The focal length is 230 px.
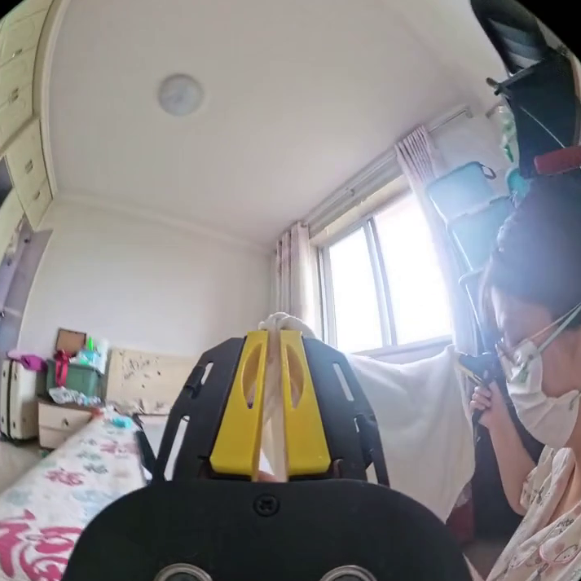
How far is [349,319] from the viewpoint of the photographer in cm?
451.0

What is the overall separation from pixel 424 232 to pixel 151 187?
550.9cm

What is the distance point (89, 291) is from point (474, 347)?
6.406 meters

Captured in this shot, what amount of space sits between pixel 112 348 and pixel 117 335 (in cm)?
28.1

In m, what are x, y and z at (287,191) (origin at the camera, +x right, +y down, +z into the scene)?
(-0.049, -2.223, 4.896)

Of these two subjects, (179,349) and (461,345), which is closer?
(461,345)

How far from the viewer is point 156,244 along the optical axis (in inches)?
187.36

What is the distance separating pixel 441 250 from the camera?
111.80 inches

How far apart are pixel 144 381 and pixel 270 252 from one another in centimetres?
471.8

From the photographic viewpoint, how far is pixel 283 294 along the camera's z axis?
17.589 feet

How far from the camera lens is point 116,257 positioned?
4070 millimetres

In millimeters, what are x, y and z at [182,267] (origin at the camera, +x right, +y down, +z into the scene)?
(-2493, -587, 4974)

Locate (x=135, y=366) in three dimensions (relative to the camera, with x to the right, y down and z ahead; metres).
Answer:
(-2.979, 1.374, 3.575)

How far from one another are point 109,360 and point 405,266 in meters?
5.721

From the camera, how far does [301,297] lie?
16.004 feet

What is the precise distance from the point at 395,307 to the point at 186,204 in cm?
496.8

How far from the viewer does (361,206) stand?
4583 mm

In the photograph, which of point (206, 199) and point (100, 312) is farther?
point (206, 199)

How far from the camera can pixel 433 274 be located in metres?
3.309

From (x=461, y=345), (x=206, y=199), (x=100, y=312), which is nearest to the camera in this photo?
(x=461, y=345)

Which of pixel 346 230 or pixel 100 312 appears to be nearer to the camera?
pixel 100 312

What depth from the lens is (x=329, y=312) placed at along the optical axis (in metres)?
4.901

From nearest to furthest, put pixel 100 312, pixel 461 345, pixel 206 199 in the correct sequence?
1. pixel 461 345
2. pixel 100 312
3. pixel 206 199
